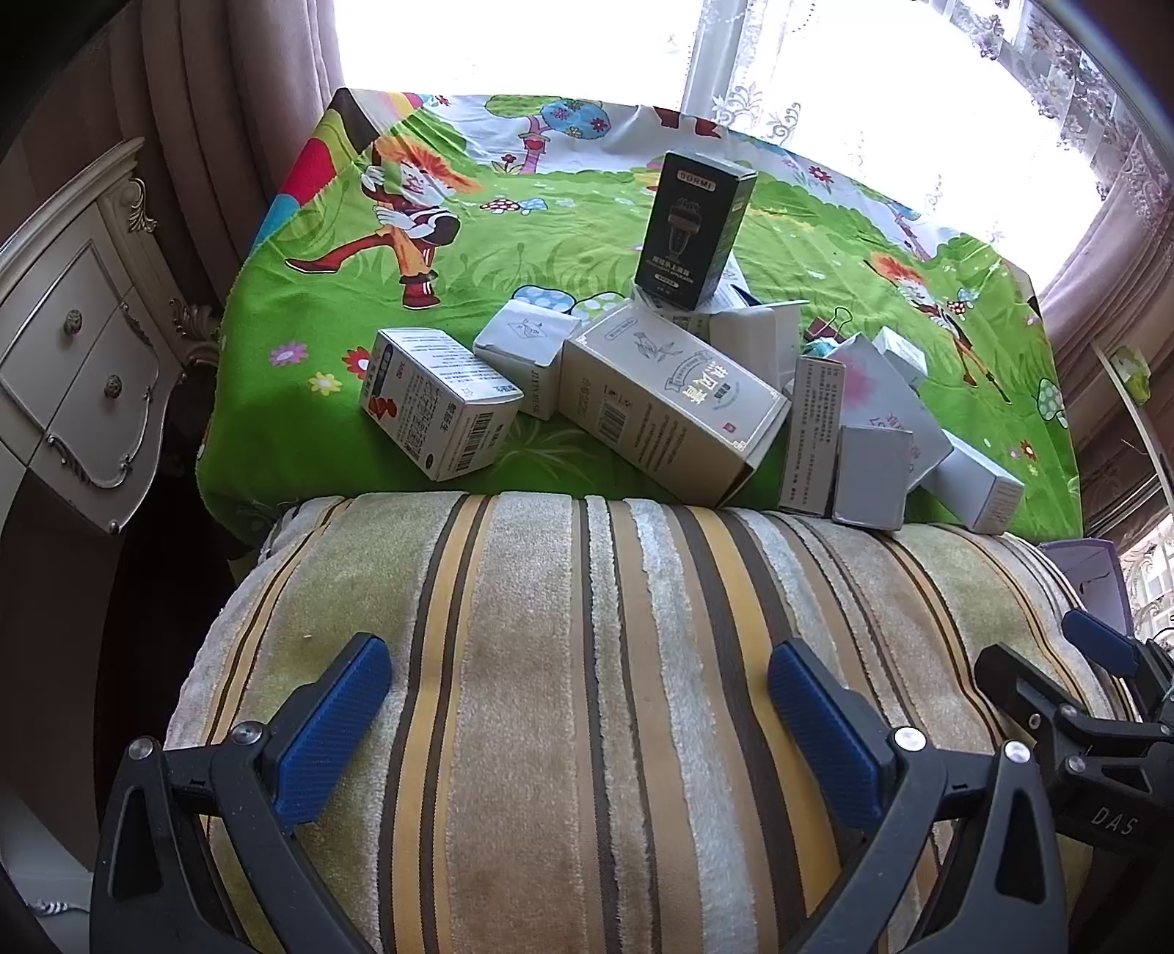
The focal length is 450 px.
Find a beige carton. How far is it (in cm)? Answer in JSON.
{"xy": [679, 409], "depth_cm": 17.6}
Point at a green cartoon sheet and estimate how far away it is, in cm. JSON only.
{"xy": [417, 210], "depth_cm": 32.3}
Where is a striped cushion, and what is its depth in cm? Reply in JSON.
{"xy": [577, 766], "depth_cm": 8.2}
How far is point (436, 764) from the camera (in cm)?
8.3
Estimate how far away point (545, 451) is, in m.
0.221
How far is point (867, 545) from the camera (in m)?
0.149
